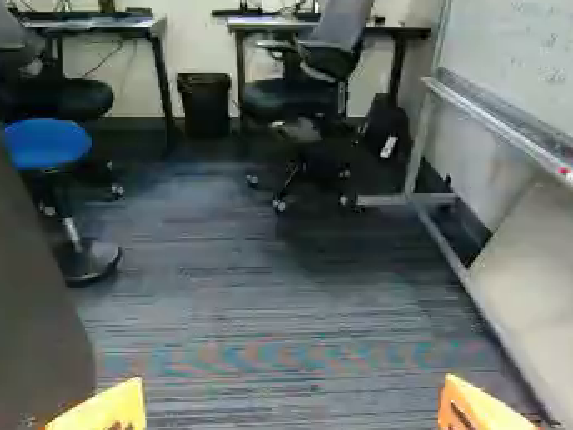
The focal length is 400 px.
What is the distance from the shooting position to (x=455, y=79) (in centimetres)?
168.9

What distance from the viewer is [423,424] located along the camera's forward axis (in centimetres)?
108.1

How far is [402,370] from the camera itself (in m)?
1.255

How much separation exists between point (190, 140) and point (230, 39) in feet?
2.415

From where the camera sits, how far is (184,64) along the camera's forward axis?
3117mm

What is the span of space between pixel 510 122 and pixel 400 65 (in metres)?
1.902

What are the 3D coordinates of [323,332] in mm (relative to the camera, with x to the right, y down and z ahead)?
(135, 427, 1399)

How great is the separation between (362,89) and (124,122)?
184.1 centimetres

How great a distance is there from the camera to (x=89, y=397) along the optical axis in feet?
3.650

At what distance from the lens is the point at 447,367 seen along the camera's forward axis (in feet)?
4.175

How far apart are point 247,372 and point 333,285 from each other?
56.4 cm

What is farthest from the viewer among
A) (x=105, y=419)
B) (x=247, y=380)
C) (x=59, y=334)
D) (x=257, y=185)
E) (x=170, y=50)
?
(x=170, y=50)

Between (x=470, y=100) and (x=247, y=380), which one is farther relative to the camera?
(x=470, y=100)

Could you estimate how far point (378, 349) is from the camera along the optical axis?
133.3 centimetres

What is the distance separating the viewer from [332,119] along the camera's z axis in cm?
205.4

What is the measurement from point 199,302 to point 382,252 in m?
0.874

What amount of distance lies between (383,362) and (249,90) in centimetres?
149.6

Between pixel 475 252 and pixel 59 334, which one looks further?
pixel 475 252

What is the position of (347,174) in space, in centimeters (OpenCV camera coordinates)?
(37.3, -23.7, 257.6)

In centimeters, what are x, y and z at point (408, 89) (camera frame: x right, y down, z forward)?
(84.9, -84.7, 300.6)

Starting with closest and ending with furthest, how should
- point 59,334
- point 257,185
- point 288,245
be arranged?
1. point 59,334
2. point 288,245
3. point 257,185

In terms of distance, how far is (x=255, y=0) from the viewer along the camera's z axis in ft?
9.694

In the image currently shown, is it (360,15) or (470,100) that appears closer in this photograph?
(470,100)
